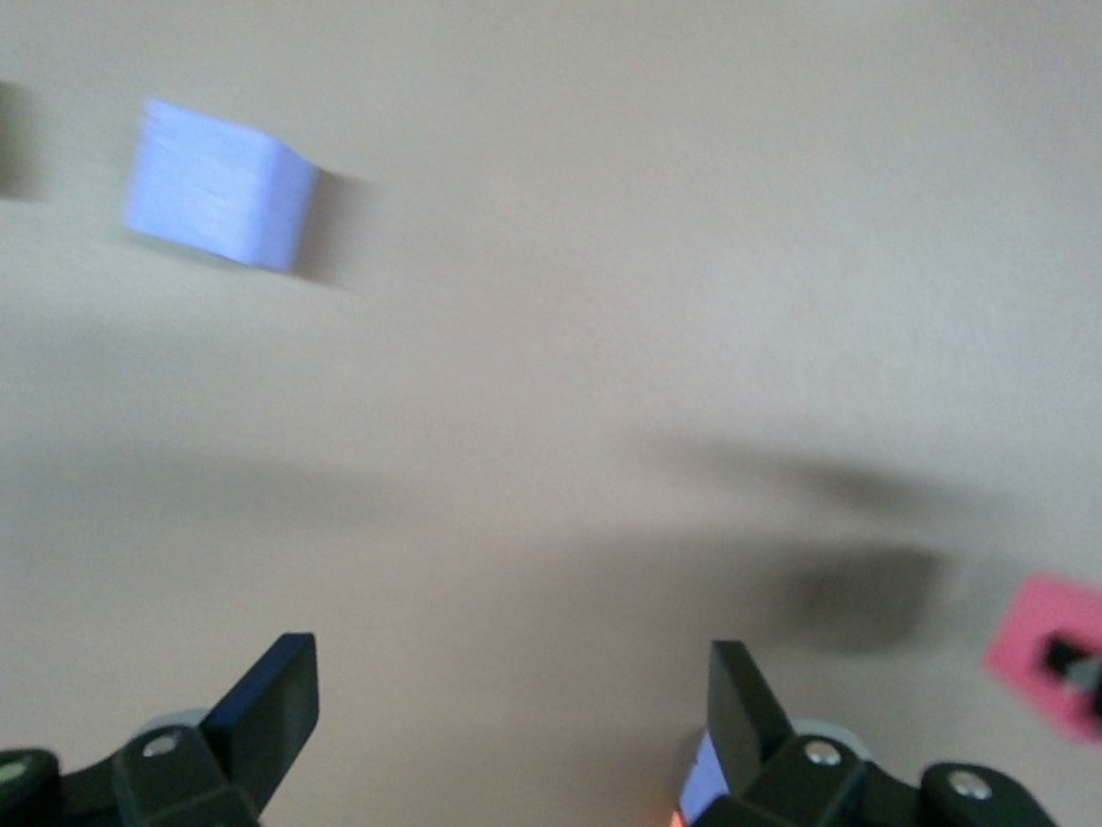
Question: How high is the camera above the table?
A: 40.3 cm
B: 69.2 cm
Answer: A

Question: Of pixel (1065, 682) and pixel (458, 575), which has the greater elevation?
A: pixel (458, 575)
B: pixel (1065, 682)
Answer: B

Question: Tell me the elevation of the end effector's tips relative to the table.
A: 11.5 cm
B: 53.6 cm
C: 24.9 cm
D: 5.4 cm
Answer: C

